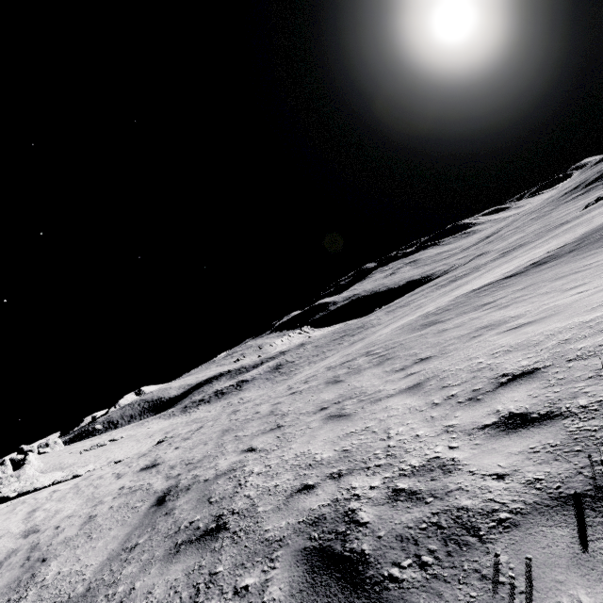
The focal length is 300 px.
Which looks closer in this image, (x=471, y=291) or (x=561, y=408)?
(x=561, y=408)

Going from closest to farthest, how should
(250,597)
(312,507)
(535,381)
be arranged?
(250,597) < (312,507) < (535,381)

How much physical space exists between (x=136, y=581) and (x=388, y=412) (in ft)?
13.0

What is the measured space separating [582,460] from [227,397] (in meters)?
61.3

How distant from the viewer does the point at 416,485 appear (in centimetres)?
250

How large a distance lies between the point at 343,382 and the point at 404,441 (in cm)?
597

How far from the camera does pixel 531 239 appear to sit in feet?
193

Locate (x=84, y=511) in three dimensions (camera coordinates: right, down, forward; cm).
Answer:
(-583, 563, 809)

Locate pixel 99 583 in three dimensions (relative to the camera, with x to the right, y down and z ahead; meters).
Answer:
(-2.82, 3.94, 4.21)

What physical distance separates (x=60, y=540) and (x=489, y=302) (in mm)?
14576

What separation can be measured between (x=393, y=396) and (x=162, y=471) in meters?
7.36

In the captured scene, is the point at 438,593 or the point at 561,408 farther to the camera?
the point at 561,408

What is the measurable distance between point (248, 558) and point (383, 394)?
408 cm

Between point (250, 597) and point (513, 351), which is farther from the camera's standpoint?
point (513, 351)

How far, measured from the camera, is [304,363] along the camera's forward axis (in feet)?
172

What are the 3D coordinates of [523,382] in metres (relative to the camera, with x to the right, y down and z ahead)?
(2.44, 0.90, 3.32)

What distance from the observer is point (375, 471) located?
3.08 m

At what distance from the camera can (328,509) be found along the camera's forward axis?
2805mm

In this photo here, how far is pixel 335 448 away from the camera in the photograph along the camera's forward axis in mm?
4289

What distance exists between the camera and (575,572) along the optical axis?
135 cm

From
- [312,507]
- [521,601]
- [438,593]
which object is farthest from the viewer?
[312,507]

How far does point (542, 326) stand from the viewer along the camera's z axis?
4.99m

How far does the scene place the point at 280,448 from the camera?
18.7 ft
